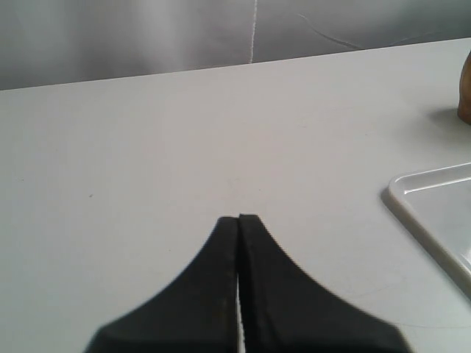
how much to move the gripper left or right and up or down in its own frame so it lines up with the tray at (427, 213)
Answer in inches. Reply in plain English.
It's 7.3 in right and 3.9 in down in the gripper's frame.
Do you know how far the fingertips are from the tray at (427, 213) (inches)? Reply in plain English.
11.7 in from the fingertips.
